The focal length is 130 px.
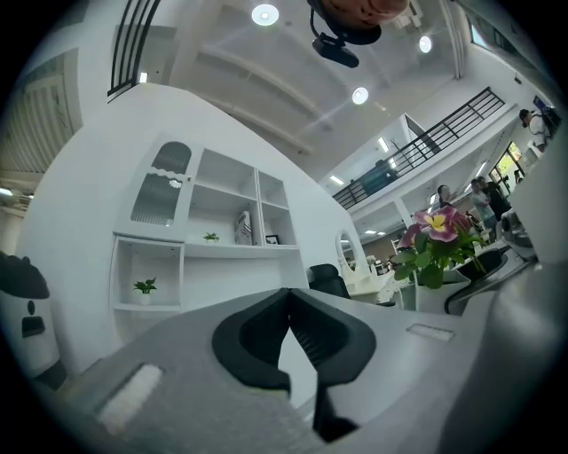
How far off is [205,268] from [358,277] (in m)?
1.64

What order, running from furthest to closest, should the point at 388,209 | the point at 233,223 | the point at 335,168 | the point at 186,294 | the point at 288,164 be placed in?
the point at 335,168, the point at 388,209, the point at 288,164, the point at 233,223, the point at 186,294

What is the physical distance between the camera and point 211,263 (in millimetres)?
670

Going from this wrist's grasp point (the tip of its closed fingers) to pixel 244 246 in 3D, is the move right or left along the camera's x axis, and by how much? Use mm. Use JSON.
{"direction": "left", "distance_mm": 216}

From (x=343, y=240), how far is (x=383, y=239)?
4163mm

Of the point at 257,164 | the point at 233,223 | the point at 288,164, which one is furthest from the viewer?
the point at 288,164

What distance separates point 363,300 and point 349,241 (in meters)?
0.97

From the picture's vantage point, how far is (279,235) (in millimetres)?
1019

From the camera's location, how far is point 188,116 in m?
0.96

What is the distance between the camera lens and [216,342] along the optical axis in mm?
43

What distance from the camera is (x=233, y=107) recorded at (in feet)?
9.34

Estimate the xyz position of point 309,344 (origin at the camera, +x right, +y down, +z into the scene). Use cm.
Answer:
(1.7, 8.3, 7.3)

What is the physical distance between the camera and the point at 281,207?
963 millimetres

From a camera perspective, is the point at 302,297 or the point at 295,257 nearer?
the point at 302,297

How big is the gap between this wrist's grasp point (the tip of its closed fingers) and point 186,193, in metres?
0.64

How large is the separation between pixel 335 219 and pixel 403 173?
2942 mm

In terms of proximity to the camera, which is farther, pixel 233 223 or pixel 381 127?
pixel 381 127

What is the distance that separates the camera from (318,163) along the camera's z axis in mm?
4494

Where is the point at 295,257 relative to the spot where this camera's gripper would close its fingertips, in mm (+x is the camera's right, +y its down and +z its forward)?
(66, 171, 790)

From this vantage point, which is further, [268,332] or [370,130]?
[370,130]

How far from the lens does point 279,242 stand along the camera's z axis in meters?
1.01

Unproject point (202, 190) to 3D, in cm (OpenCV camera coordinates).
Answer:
(-43.2, -18.3, 62.8)

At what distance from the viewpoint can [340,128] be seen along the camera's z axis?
3.55m

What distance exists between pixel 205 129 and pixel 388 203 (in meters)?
3.96

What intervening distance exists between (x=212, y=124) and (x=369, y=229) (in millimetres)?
5031

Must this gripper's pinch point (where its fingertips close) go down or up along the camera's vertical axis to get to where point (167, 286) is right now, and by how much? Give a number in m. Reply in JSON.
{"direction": "down", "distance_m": 0.222}

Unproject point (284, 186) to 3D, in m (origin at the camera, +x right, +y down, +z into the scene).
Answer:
(-0.006, -0.321, 1.094)
